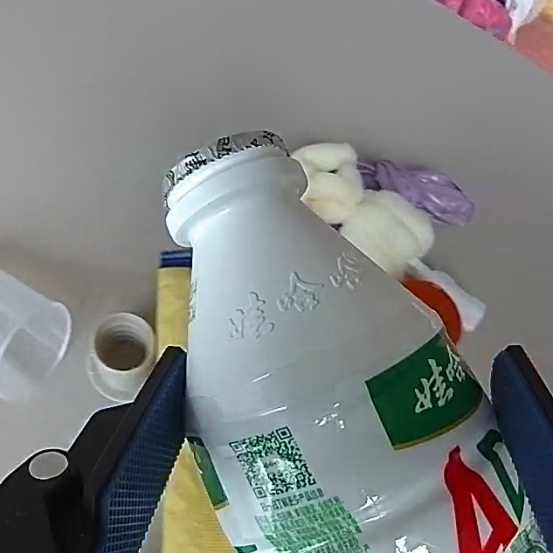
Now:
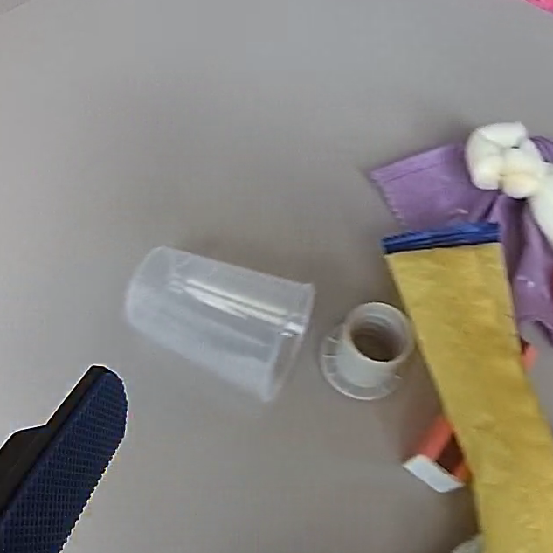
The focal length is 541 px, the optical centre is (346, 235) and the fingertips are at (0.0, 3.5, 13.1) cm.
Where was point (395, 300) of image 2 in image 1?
[150, 313]
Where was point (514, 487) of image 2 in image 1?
[187, 518]
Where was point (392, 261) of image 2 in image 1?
[161, 276]
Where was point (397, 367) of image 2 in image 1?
[137, 377]
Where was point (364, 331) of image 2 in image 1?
[110, 339]
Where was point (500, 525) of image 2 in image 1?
[169, 551]
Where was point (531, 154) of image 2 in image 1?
[349, 180]
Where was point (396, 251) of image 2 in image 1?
[166, 266]
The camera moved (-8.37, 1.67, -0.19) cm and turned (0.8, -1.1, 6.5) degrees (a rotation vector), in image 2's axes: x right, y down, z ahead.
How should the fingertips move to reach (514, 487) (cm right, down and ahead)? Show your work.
Same point in image 1: (187, 518)
Lens distortion: too large to triangulate
Estimated depth ≈ 14.0 cm
Right of the camera ≈ 4.9 cm
Down from the camera ≈ 7.3 cm
From the fingertips = (right, down, depth) − fingertips = (4.9, 7.3, 14.0) − (0.0, 3.5, 13.1) = (4.9, 3.8, 0.9) cm
Between the fingers? no
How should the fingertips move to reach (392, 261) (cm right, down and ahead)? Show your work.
Same point in image 1: (161, 276)
Lens distortion: small
With the camera's turn undone = (161, 276) rotated by (-0.8, 1.1, -6.5) degrees = (178, 303)
Parallax in x = 178 − 392 = -214 px
Pixels from centre = 178 − 346 = -168 px
Depth = (focal length × move right − pixels from centre × move ahead) ÷ parallax = (541 × (-8.37) − (-168) × (-0.19)) ÷ (-214) = (-4528.17 − 31.92) ÷ (-214) = -4560.09 ÷ (-214) = 21.3 cm
Right of the camera = (x − centre x) × depth ÷ focal length = (392 − 346) × 21.3 ÷ 541 = 1.8 cm
Down from the camera = (y − centre y) × depth ÷ focal length = (261 − 235) × 21.3 ÷ 541 = 1.0 cm
From the fingertips = (right, down, depth) − fingertips = (1.8, 1.0, 21.3) − (0.0, 3.5, 13.1) = (1.8, -2.5, 8.2) cm
Between the fingers? no
